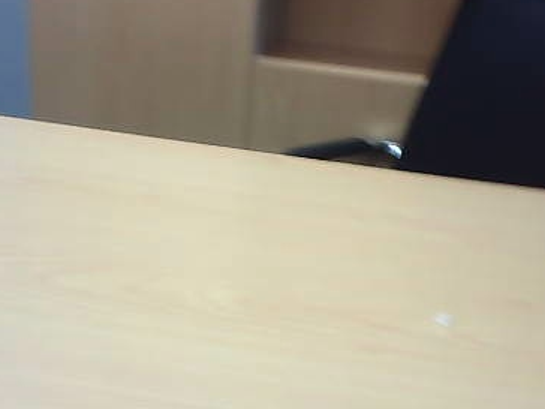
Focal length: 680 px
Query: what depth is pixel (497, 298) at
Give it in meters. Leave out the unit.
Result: 0.60
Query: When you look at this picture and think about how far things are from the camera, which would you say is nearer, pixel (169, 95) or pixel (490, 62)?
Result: pixel (490, 62)
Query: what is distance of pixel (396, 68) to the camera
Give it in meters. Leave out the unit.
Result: 1.73
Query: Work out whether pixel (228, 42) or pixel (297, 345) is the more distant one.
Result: pixel (228, 42)
